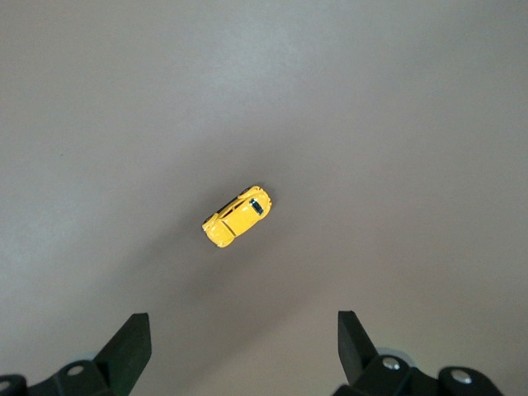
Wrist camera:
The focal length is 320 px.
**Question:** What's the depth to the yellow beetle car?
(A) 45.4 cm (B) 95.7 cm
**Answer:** (A)

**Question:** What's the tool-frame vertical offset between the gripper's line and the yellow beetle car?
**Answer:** 1.5 cm up

